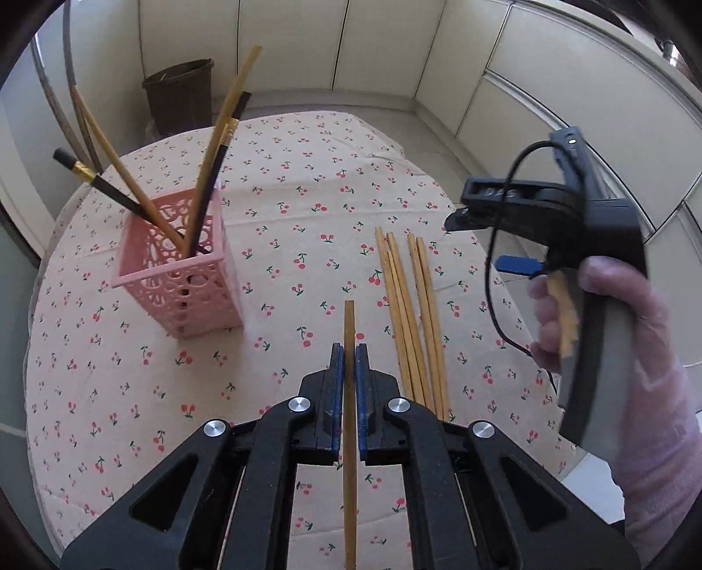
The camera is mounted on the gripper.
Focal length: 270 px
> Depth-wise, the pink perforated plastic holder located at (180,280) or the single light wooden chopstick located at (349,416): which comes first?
The single light wooden chopstick
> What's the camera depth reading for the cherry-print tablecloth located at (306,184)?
0.311 meters
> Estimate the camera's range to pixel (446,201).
0.357 meters
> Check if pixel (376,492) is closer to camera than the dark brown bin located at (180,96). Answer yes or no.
Yes
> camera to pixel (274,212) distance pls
0.289 meters
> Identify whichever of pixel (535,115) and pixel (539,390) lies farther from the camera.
Pixel (535,115)
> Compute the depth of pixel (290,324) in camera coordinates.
0.227 meters
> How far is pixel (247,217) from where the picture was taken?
0.280 meters
